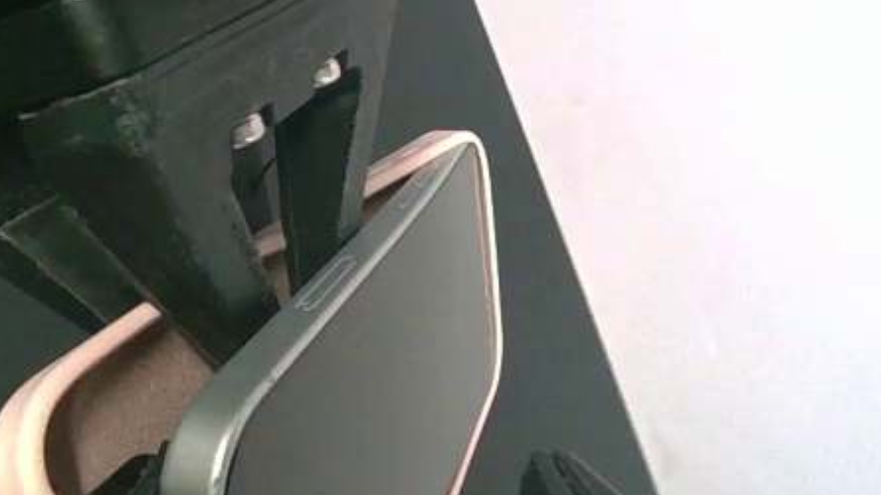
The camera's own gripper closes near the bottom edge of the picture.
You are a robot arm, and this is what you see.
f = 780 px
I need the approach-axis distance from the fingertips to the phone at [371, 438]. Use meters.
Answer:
0.023
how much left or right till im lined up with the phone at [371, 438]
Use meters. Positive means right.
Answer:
+0.003
